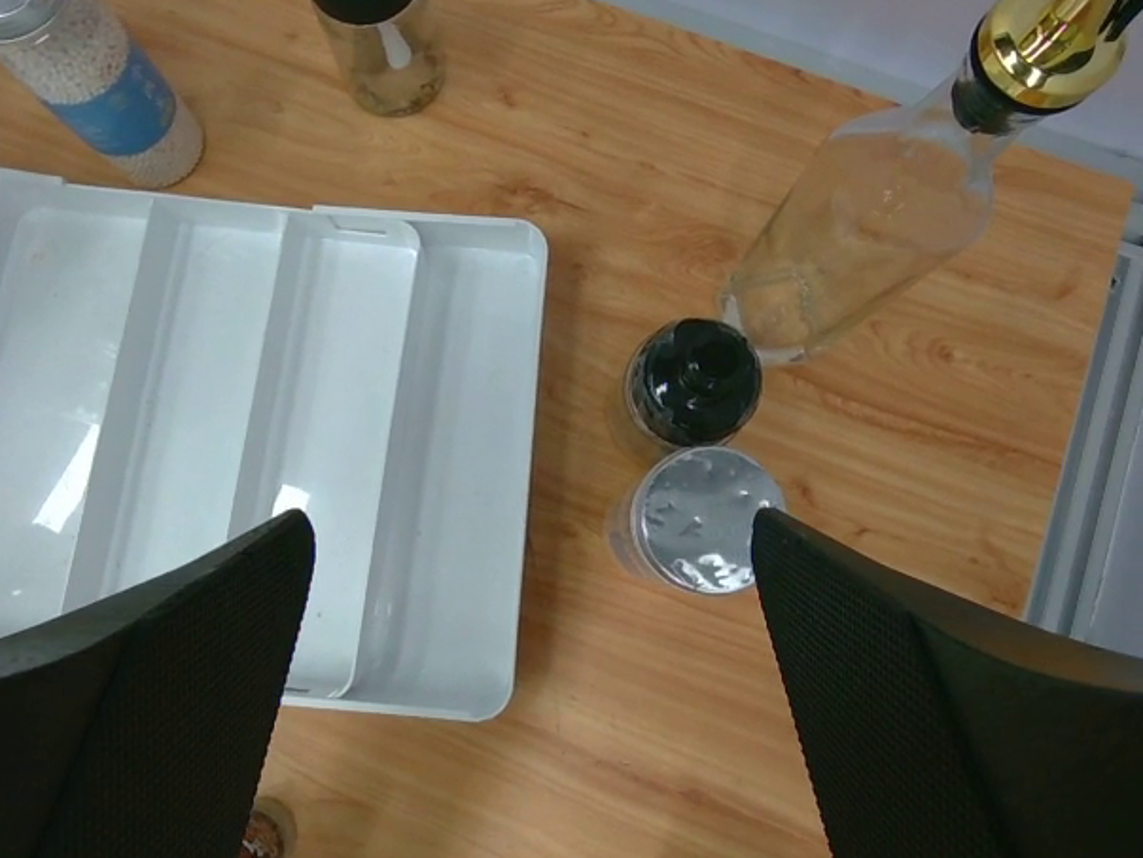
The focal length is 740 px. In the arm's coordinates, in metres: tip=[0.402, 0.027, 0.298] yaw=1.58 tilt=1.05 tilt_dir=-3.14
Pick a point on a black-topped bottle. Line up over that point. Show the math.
Black-topped bottle: pixel (691, 383)
Spot straight below the gripper: (529, 550)
Error right in the image ≈ 0.069 m
Error up in the image ≈ 0.067 m
Image right, in the arm's axes = (cos(yaw), sin(yaw)) = (cos(1.58), sin(1.58)) = (-0.009, 1.000)
Image up, in the arm's axes = (-sin(yaw), cos(yaw)) = (-1.000, -0.009)
Move = error right × image right + error up × image up = 0.069 × (-0.009, 1.000) + 0.067 × (-1.000, -0.009) = (-0.068, 0.068) m
New position = tip + move = (0.402, 0.027) + (-0.068, 0.068) = (0.334, 0.095) m
Distance to move = √((-0.068)² + 0.068²) = 0.096 m
Lined up before the move (within 0.02 m)? 0.096 ≥ 0.02, so no
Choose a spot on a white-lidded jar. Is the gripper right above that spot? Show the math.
White-lidded jar: pixel (44, 23)
Spot straight below the gripper: (529, 550)
Error right in the image ≈ -0.220 m
Error up in the image ≈ 0.229 m
Image right, in the arm's axes = (cos(yaw), sin(yaw)) = (cos(1.58), sin(1.58)) = (-0.009, 1.000)
Image up, in the arm's axes = (-sin(yaw), cos(yaw)) = (-1.000, -0.009)
Move = error right × image right + error up × image up = -0.220 × (-0.009, 1.000) + 0.229 × (-1.000, -0.009) = (-0.227, -0.222) m
New position = tip + move = (0.402, 0.027) + (-0.227, -0.222) = (0.175, -0.195) m
Distance to move = √((-0.227)² + (-0.222)²) = 0.318 m
Lined up (within 0.02 m)? 0.318 ≥ 0.02, so no
